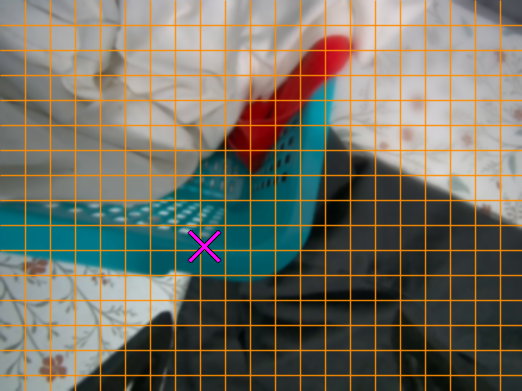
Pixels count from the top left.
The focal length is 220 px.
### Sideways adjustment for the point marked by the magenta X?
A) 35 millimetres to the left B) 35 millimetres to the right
A

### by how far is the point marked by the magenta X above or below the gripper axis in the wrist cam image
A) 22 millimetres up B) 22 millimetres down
A

